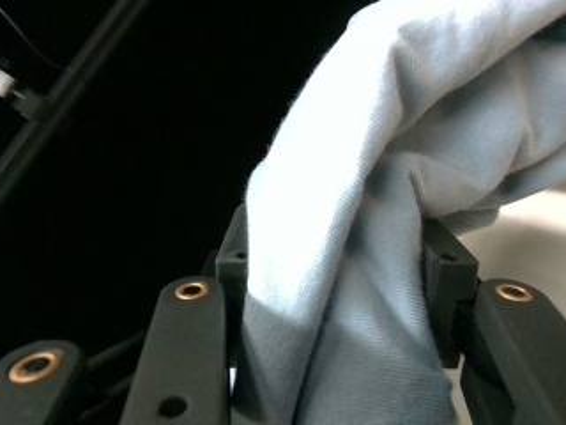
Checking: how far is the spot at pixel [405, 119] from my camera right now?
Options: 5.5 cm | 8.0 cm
8.0 cm
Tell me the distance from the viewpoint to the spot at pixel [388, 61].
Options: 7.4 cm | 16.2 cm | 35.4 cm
7.4 cm
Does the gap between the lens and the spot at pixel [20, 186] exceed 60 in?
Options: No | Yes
No
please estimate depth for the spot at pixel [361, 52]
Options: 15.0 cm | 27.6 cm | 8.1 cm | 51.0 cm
8.1 cm
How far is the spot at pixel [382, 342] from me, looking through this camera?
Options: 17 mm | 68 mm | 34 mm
68 mm
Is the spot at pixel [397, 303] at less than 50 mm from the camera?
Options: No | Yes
No
